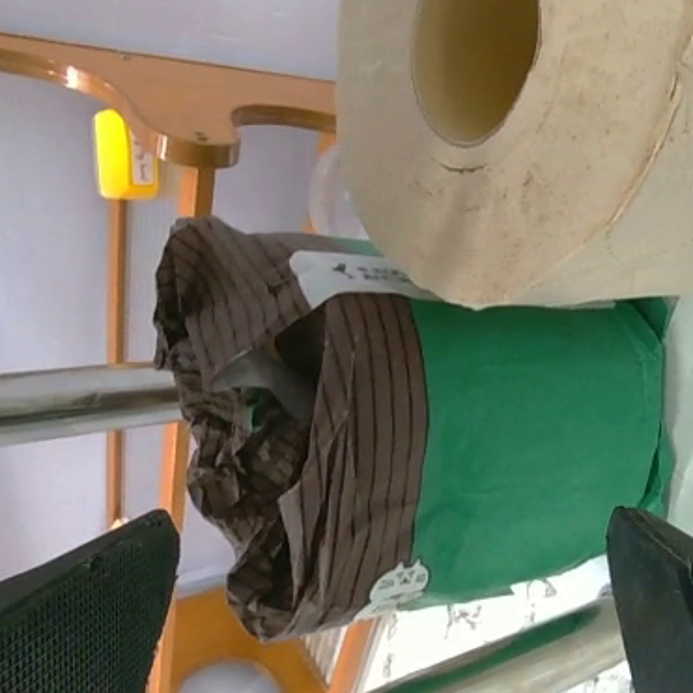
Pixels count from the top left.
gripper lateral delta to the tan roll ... Right: 45 mm.
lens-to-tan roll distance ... 115 mm.
